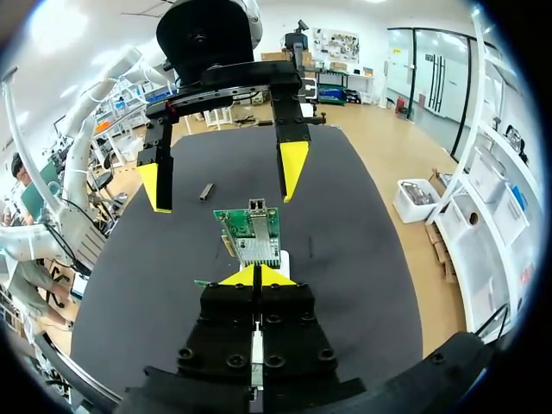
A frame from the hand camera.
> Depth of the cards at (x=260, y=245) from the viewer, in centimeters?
20.4 cm
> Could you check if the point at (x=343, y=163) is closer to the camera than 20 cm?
No
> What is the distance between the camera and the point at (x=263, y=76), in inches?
4.8 in
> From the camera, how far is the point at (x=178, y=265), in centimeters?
29.4 cm
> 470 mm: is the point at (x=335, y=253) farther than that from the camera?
No
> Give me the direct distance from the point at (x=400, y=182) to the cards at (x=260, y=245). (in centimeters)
145.8 cm
